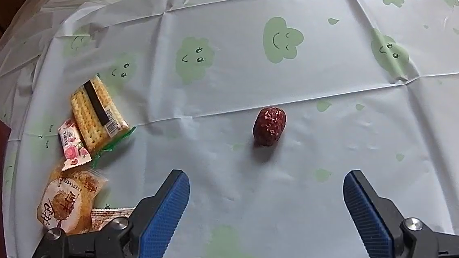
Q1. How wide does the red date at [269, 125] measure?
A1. 2.4 cm

